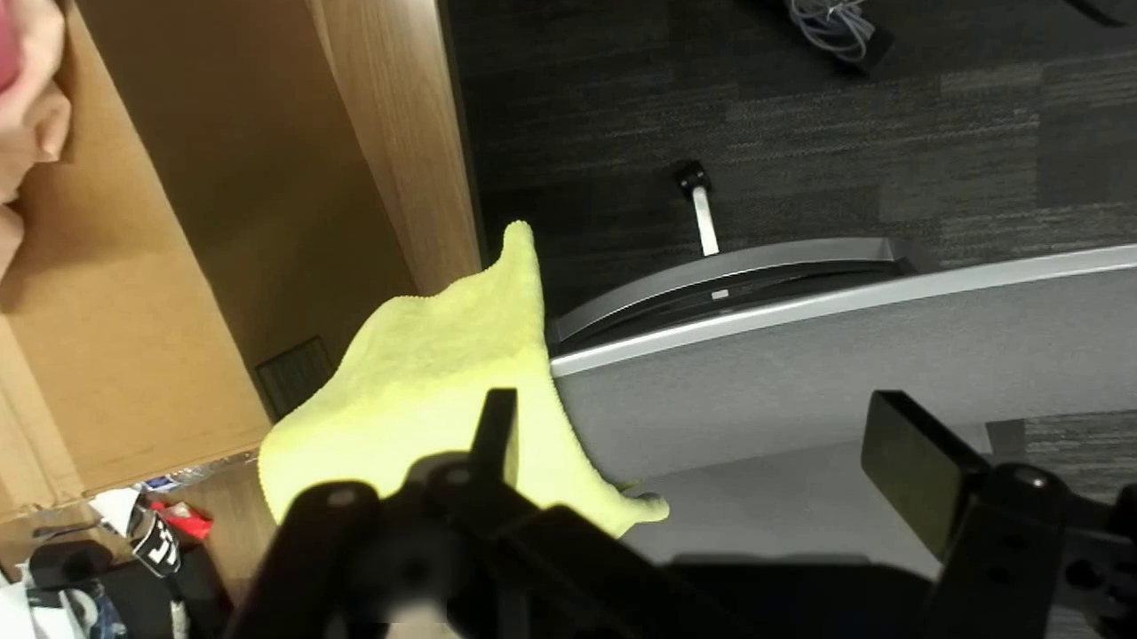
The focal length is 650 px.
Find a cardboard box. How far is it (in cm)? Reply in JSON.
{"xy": [207, 267], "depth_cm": 38.7}
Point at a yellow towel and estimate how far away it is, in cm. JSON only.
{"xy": [451, 344], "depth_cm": 31.4}
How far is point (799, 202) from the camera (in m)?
1.260
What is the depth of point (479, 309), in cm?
34.0
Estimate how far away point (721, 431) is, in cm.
27.1
